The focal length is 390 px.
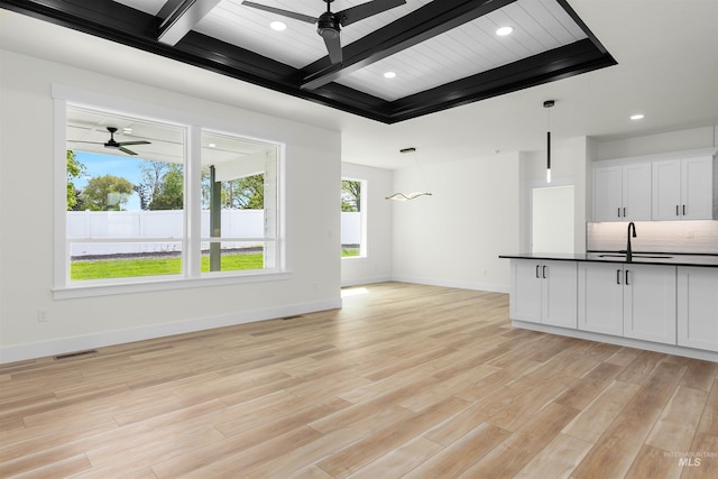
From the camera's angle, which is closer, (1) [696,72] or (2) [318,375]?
(2) [318,375]

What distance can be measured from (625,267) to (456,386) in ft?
8.00

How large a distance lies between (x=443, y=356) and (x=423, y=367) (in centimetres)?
41

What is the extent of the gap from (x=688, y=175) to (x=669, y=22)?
3.91 m

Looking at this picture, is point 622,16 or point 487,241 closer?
point 622,16

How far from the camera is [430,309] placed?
6223 mm

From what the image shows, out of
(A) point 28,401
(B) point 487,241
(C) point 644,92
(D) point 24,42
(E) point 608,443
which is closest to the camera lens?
(E) point 608,443

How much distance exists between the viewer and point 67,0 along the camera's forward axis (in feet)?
9.99

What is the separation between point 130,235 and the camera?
4457 mm

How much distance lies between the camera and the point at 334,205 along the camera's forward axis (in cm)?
639

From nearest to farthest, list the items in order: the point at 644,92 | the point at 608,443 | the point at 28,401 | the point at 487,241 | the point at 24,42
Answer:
1. the point at 608,443
2. the point at 28,401
3. the point at 24,42
4. the point at 644,92
5. the point at 487,241

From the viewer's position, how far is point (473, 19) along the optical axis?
3.26 m

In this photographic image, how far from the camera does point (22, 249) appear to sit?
145 inches

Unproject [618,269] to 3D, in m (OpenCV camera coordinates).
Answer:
(2.74, 0.32, 4.16)

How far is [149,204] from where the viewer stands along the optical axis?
4.61 metres

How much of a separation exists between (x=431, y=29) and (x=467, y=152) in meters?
4.89

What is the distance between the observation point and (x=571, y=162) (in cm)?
733

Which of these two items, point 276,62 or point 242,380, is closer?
point 242,380

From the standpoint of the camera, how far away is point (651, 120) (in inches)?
223

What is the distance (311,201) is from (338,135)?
1219 mm

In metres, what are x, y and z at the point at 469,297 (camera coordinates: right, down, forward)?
(2.06, 1.09, 7.34)

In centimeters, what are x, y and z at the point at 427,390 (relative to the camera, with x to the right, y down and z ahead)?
(52, 115, 297)

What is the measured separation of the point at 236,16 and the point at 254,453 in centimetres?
337
